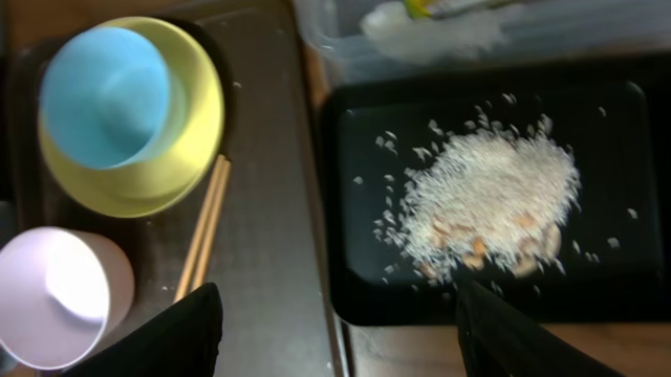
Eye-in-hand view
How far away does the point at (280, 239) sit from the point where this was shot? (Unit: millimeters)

It's about 306 mm away.

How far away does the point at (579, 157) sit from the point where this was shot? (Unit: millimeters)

It's about 272 mm away.

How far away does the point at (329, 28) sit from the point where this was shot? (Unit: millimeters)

It's about 299 mm away.

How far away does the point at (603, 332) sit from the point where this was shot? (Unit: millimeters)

It's about 268 mm away.

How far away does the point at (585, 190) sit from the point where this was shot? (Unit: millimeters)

It's about 270 mm away.

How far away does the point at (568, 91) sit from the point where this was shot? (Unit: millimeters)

It's about 274 mm away.

